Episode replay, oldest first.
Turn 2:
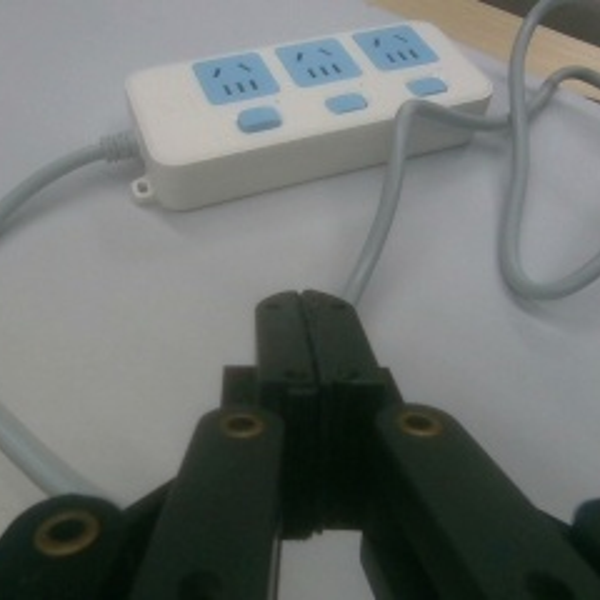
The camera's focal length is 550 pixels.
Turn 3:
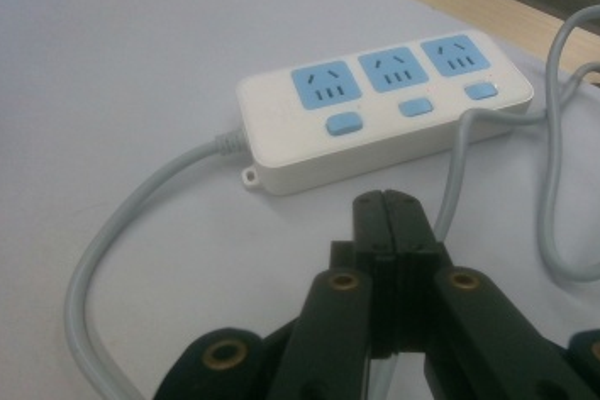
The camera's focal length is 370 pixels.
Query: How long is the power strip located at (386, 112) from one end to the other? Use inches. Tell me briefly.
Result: I make the power strip located at (386, 112) about 6.5 inches.
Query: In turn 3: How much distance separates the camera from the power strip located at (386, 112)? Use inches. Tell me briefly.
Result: Estimated at 8.0 inches.
